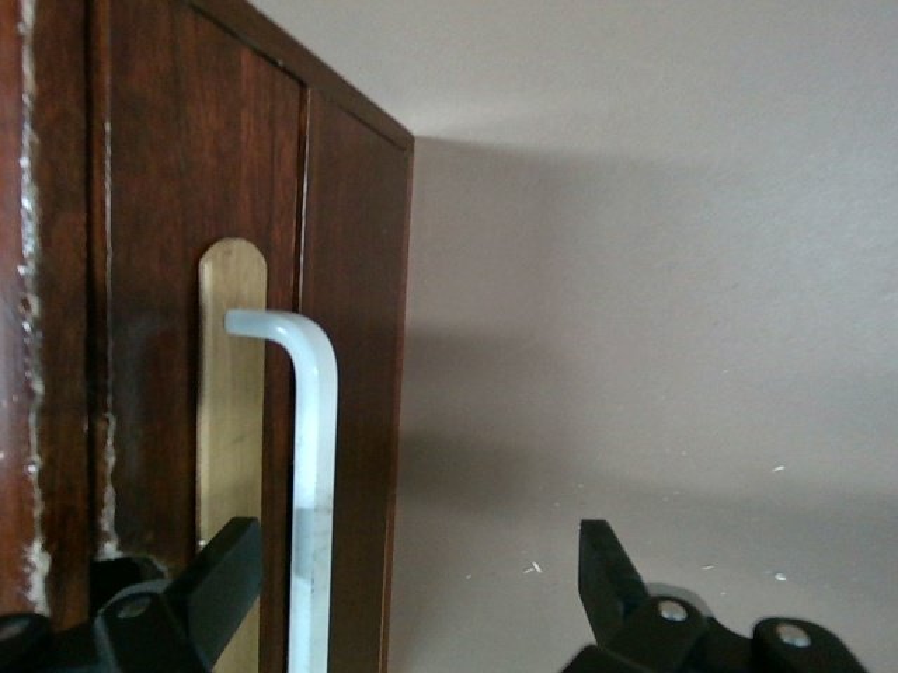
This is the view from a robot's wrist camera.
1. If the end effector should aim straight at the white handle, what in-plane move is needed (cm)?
Left: 3.0 cm; up: 6.1 cm
